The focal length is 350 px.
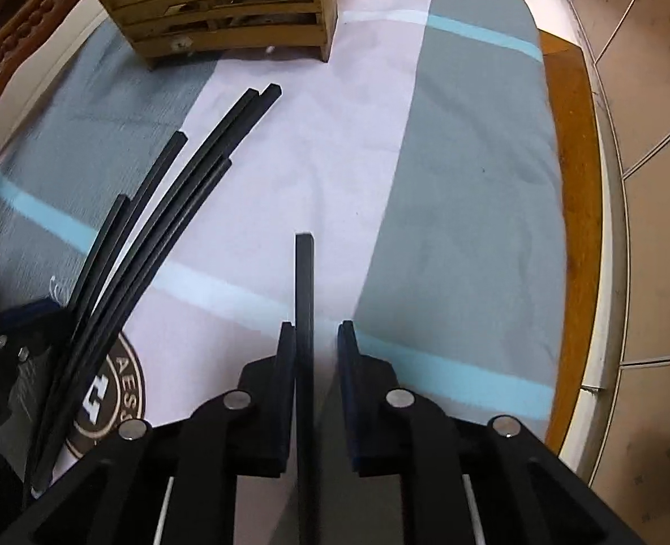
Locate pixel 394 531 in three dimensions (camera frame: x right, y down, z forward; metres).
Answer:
(0.028, 0.119, 0.125)

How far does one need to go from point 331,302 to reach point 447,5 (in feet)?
0.758

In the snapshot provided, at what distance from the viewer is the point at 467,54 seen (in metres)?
0.180

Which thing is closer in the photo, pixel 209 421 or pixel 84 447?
pixel 209 421

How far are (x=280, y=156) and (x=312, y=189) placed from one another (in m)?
0.028

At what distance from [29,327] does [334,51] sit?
0.240m

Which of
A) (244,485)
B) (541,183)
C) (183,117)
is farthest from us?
(183,117)

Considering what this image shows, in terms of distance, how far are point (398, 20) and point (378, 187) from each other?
0.138 m

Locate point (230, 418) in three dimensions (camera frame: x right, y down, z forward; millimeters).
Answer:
(-24, 35, 75)

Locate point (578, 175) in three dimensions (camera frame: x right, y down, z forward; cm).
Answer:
(15.1, -5.6, 17.0)

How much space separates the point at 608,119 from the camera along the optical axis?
64.2cm

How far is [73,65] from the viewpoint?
199 mm

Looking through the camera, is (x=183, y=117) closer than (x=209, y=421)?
No

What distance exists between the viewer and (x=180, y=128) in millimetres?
189

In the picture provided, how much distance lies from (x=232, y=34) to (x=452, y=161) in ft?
0.517

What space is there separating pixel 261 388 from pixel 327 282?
7.3cm

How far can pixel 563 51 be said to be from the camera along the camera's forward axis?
200 millimetres

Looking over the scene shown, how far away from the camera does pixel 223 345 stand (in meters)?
0.152

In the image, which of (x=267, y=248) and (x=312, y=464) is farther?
(x=267, y=248)

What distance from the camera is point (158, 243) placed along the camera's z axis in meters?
0.165

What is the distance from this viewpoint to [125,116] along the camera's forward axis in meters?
0.196

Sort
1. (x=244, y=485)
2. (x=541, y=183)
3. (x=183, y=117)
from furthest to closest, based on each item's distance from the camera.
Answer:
(x=183, y=117), (x=541, y=183), (x=244, y=485)

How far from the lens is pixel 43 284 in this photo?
0.547 ft
